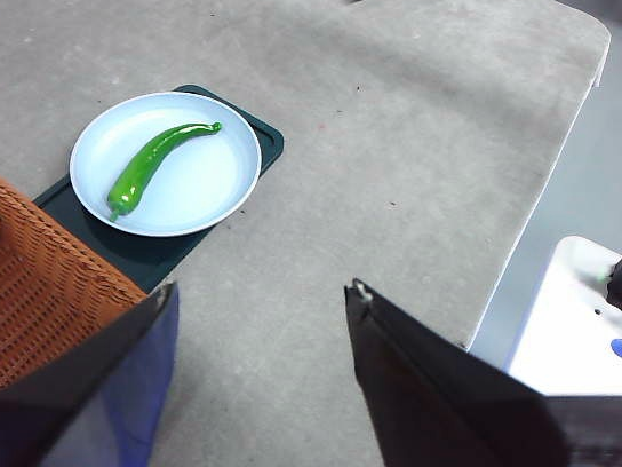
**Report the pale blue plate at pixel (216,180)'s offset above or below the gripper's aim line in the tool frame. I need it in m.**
You'd move 0.11 m down.

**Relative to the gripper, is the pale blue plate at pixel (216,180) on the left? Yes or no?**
yes

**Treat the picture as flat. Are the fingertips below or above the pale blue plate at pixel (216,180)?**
The fingertips appear below the pale blue plate at pixel (216,180) in the picture.

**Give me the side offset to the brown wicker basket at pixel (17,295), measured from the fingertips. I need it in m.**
I'd say 0.22 m left.

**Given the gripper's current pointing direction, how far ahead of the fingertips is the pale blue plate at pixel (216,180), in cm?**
Estimated 42 cm.

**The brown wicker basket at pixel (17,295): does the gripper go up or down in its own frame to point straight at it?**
Go down.

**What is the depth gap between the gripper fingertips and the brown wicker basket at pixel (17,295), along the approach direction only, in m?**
About 0.29 m.

